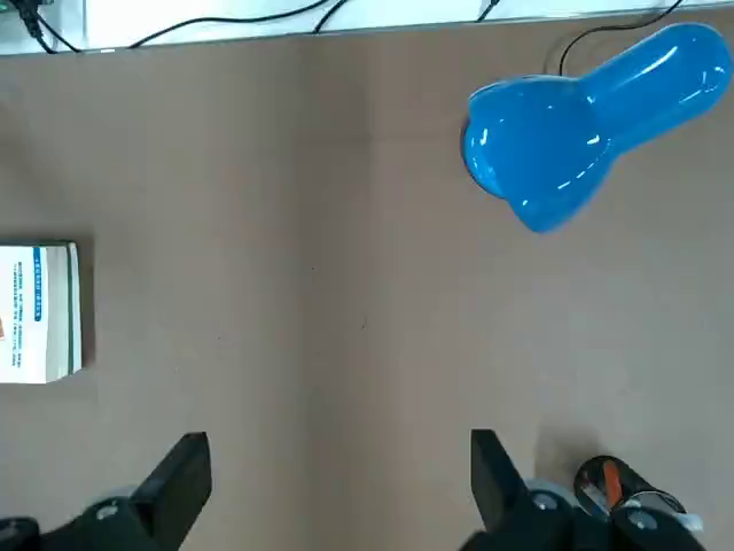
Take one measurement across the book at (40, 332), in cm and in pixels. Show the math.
Actual span ≈ 16.8 cm
Edges: (40, 245), (40, 382)
Apparent span = 382 − 245 = 137 px
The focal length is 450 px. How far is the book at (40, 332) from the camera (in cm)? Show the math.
Distance = focal length × actual span / apparent span = 450 × 16.8 / 137 = 55.2 cm
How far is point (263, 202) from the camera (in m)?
0.580
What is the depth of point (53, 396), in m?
0.594
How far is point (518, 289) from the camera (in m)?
0.579
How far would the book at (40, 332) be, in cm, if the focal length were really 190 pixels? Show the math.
Distance = focal length × actual span / apparent span = 190 × 16.8 / 137 = 23.3 cm
